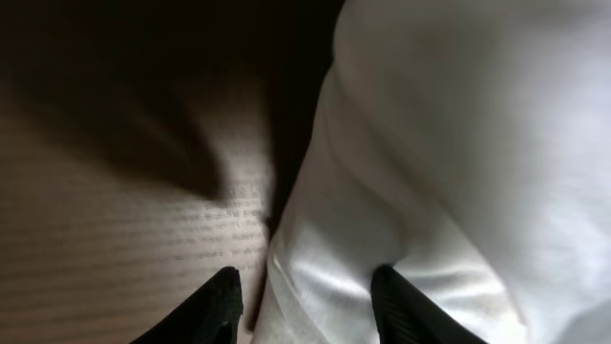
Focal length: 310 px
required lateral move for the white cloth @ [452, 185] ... Right.
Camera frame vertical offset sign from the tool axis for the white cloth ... Up.
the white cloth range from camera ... 11 cm.
